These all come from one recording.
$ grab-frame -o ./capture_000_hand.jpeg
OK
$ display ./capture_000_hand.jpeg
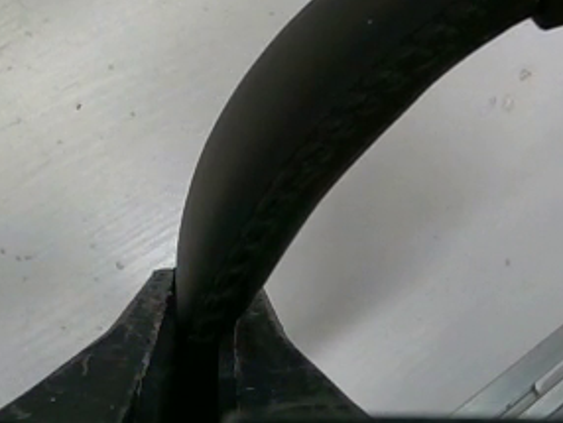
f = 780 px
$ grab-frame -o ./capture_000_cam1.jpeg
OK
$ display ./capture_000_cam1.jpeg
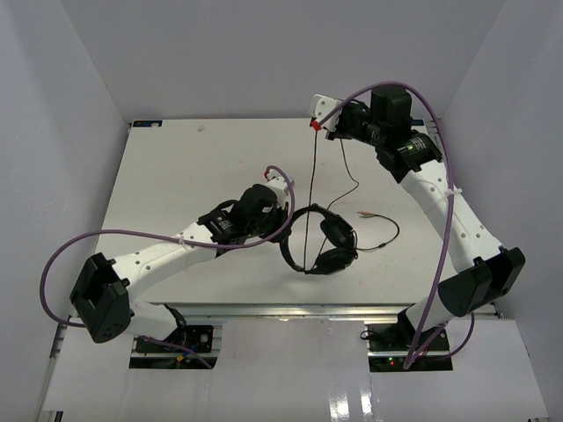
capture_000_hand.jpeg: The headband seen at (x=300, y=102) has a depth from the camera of 10 centimeters.
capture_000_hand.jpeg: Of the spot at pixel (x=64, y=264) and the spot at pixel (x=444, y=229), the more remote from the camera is the spot at pixel (x=444, y=229).
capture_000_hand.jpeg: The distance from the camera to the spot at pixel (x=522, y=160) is 34 centimeters.
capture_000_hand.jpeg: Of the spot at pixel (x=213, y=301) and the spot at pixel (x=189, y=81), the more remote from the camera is the spot at pixel (x=189, y=81).
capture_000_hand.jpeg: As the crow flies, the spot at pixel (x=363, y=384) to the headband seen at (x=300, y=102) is 24 centimeters.
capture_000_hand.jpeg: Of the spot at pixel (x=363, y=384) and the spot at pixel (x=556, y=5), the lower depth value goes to the spot at pixel (x=556, y=5).
